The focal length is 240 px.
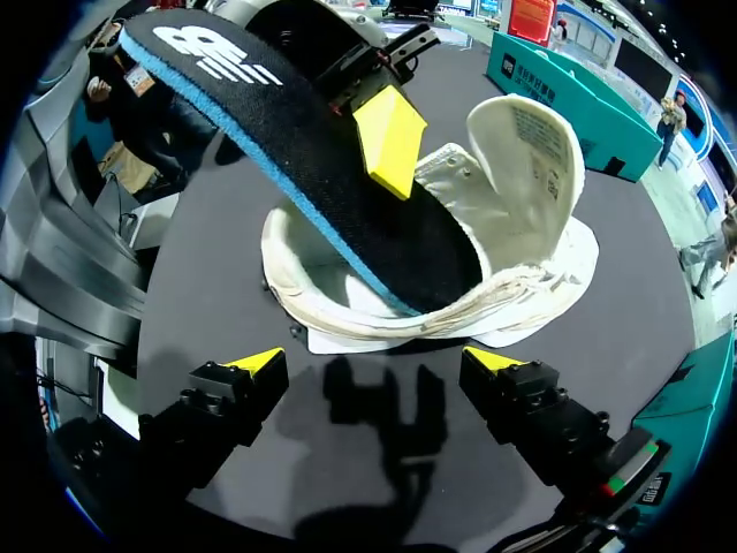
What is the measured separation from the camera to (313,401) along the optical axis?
17.3cm

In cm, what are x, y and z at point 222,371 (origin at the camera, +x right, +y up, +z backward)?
(-5.3, -3.7, -6.8)

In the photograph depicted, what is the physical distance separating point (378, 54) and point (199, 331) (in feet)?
0.919

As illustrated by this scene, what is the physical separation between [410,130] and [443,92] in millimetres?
423

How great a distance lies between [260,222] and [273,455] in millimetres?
240

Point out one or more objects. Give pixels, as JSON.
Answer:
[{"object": "insole", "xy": [311, 173]}]

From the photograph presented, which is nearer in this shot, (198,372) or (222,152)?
(198,372)

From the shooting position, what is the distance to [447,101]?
0.357 meters

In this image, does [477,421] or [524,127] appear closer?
[524,127]

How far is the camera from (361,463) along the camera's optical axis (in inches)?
5.82

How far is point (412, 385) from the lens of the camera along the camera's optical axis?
17.6cm

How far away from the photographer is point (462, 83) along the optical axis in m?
0.404

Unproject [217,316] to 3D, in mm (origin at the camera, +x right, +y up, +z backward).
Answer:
(-159, -52, -207)

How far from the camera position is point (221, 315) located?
0.208 meters

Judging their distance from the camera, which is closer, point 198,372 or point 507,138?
point 198,372

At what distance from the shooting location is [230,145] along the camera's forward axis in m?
0.335

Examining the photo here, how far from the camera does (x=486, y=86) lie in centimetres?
40.2

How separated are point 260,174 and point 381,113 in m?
0.269
